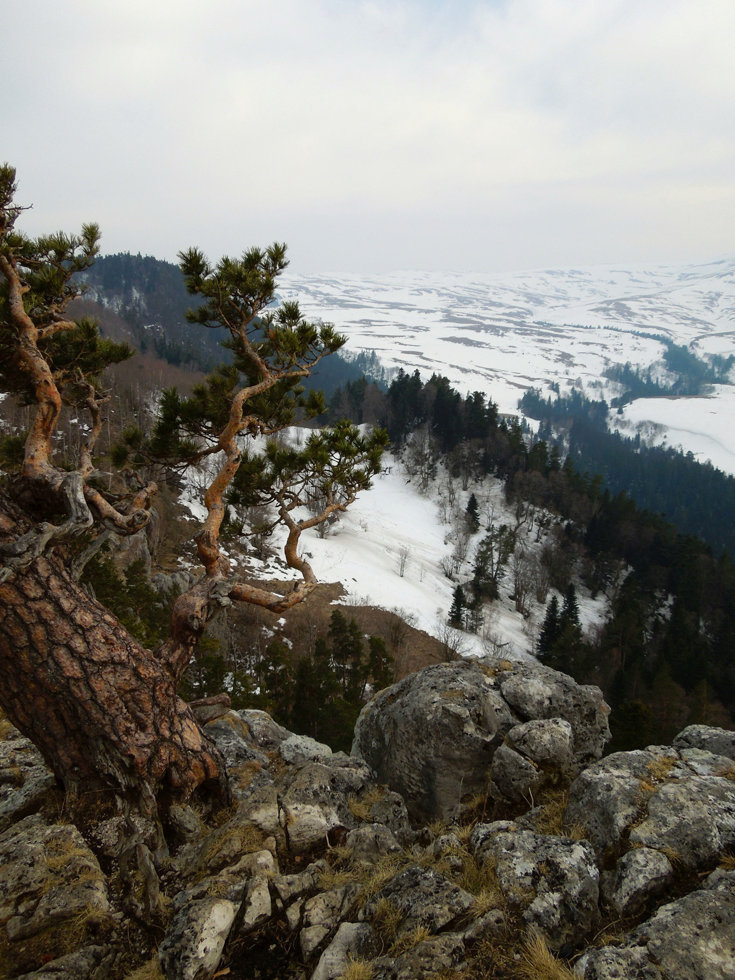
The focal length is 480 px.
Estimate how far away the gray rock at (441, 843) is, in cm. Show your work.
Edge pixels: (426, 852), (458, 837)
Real size ≈ 36.6 cm
Size in pixels = √((458 − 426)² + (852 − 837)²) = 35 px
Depth = focal length × real size ÷ size in pixels = 480 × 36.6 ÷ 35 = 501.9 cm
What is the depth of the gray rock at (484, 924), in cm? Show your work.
Edge pixels: (462, 932), (506, 921)
Real size ≈ 32.8 cm
Size in pixels = √((506 − 462)² + (932 − 921)²) = 45 px
Depth = focal length × real size ÷ size in pixels = 480 × 32.8 ÷ 45 = 349.9 cm
